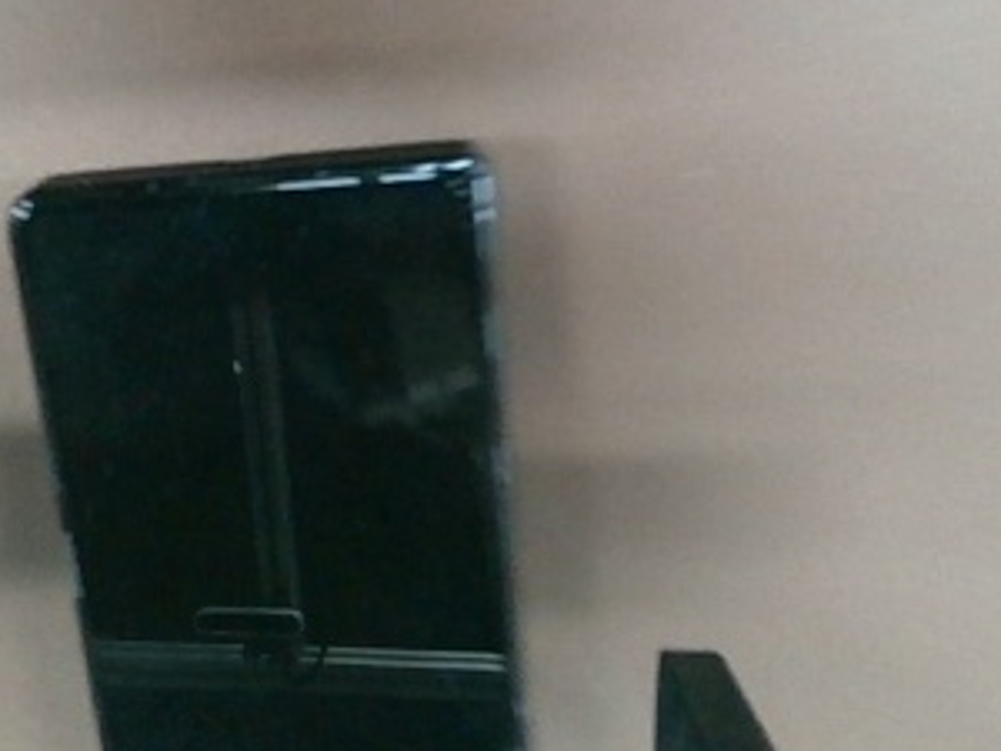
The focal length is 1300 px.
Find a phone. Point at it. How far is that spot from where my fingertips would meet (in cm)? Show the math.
Where the fingertips would meet: pixel (290, 679), depth ≈ 16.4 cm
Phone: pixel (268, 355), depth ≈ 18.0 cm
Ahead = object depth - fingertip depth = 18.0 - 16.4 = 1.6 cm
Right of the fingertips ≈ -0.4 cm
Down from the fingertips ≈ -3.9 cm
Distance = sqrt(ahead^2 + right^2 + down^2) = sqrt(1.6^2 + (-0.4)^2 + (-3.9)^2) = 4.2 cm
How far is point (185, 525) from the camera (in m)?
0.189
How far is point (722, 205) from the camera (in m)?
0.188
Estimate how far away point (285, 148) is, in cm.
19.0
